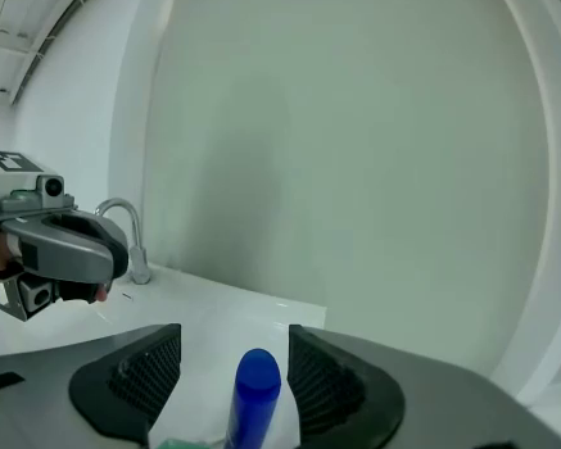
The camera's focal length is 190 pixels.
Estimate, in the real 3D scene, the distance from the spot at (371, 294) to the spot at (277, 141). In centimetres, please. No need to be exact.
50
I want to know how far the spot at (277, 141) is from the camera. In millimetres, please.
541
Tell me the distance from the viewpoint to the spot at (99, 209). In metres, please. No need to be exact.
0.31
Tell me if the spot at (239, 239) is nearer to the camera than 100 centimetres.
Yes
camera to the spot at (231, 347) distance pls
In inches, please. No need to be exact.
14
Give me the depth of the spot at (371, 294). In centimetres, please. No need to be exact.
53
